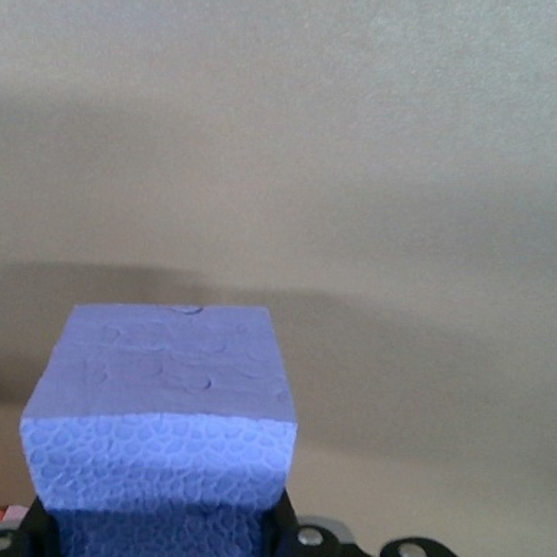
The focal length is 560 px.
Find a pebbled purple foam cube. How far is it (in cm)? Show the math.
Pixel: (160, 408)
Endpoints: (25, 408), (292, 408)
Apparent size = 292 - 25 = 267 px
True size: about 5.7 cm
Distance = focal length * true size / apparent size = 560 * 5.7 / 267 = 12.0 cm
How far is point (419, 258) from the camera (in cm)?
22.3
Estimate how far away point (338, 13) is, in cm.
19.2
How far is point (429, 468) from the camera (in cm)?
26.0
